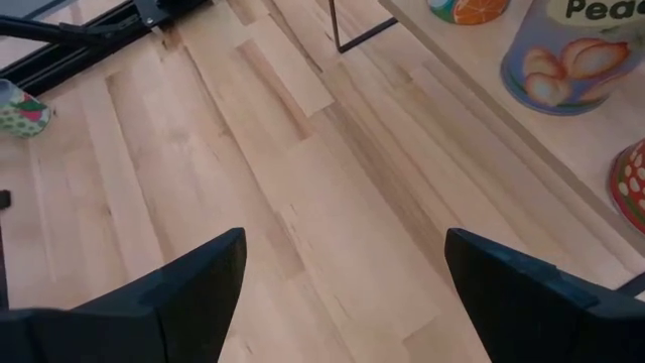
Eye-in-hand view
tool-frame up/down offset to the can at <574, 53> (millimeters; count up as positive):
60
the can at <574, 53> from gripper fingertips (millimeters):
157
